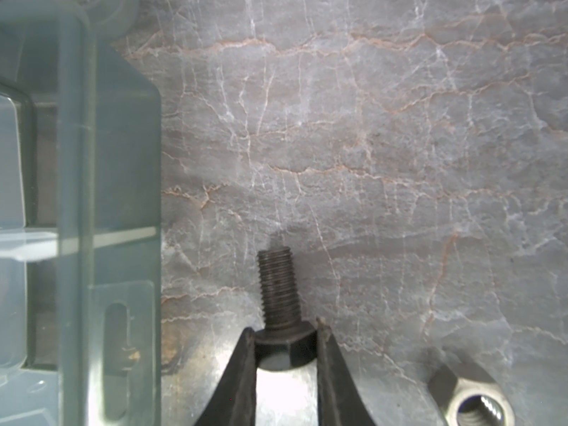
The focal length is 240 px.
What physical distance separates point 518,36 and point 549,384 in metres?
0.13

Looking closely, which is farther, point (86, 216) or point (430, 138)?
point (430, 138)

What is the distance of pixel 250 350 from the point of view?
80mm

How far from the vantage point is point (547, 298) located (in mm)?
97

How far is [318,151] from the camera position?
10.6cm

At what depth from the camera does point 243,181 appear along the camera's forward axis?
11.0 centimetres

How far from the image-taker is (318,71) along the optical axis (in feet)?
0.35

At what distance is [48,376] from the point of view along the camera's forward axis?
0.12 meters

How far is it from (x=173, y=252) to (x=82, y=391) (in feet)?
0.18

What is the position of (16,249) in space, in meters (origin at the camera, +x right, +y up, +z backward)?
(-0.124, -0.015, -0.114)

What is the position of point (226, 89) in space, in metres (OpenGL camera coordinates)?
(-0.026, 0.054, -0.110)

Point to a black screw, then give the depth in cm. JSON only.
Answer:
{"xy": [277, 288], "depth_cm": 9.8}

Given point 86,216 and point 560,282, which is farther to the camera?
point 560,282

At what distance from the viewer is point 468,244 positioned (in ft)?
0.33

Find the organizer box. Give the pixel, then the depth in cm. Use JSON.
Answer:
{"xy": [84, 166], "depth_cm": 6.8}

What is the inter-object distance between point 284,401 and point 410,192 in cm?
10.3

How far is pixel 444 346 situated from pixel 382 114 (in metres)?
0.10

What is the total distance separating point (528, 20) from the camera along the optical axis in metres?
0.10
